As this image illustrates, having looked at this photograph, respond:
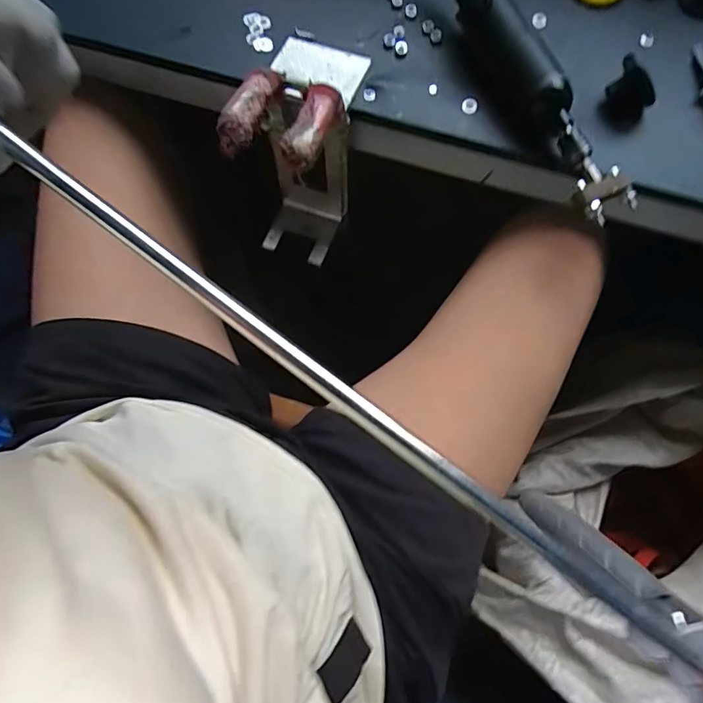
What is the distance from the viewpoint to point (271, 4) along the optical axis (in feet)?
1.328

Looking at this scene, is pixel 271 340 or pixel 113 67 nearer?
pixel 271 340

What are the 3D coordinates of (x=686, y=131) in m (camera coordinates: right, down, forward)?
(0.278, -0.183, 0.362)

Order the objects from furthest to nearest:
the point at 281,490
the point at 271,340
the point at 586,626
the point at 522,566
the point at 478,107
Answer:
1. the point at 522,566
2. the point at 586,626
3. the point at 478,107
4. the point at 281,490
5. the point at 271,340

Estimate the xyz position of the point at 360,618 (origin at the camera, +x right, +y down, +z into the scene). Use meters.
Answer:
(0.008, 0.175, 0.324)

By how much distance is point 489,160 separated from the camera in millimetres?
385

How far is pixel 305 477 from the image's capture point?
345mm

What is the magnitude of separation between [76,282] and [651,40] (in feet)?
1.790

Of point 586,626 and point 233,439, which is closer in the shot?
point 233,439

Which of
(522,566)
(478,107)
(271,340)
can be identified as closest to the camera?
(271,340)

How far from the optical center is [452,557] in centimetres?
35.8

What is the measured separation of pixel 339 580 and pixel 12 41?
1.037ft

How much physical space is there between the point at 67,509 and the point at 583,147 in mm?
396

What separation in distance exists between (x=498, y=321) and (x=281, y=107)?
25.0 cm

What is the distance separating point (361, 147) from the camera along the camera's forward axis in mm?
412

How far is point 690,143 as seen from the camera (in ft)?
1.179

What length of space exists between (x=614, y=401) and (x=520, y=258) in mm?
205

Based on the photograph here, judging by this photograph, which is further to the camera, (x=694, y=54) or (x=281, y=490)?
(x=694, y=54)

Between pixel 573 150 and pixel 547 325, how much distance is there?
0.450 ft

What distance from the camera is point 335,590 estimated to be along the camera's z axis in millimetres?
316

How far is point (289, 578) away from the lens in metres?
0.300

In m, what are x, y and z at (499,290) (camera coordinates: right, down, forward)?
(0.130, -0.054, 0.400)

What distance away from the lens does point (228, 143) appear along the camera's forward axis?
1.100 ft
